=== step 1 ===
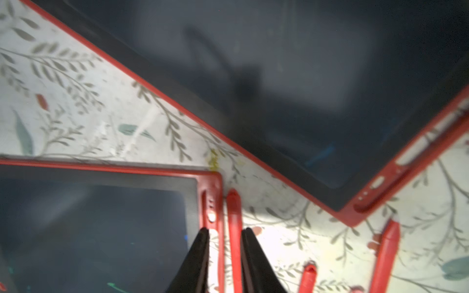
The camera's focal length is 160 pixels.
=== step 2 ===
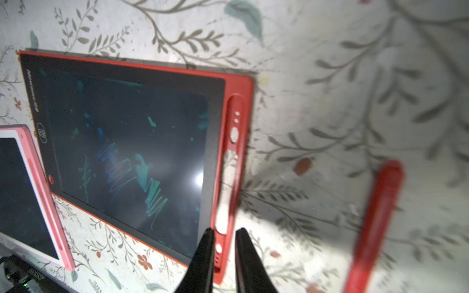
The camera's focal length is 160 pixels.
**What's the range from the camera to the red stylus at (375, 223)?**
Looks like 8.1 cm.

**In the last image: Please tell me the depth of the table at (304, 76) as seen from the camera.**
Close to 7.8 cm.

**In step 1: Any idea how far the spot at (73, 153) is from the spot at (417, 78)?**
Just about 19.7 cm.

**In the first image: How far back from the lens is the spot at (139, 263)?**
It's roughly 12.6 cm from the lens.

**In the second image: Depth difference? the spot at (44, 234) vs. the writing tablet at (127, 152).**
It's 10.0 cm deeper.

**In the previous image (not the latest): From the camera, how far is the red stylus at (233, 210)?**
The camera is 10.5 cm from the red stylus at (233, 210).

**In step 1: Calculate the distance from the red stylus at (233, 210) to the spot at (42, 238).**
Straight line: 15.8 cm.

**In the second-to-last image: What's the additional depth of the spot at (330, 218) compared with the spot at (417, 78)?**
2.7 cm.

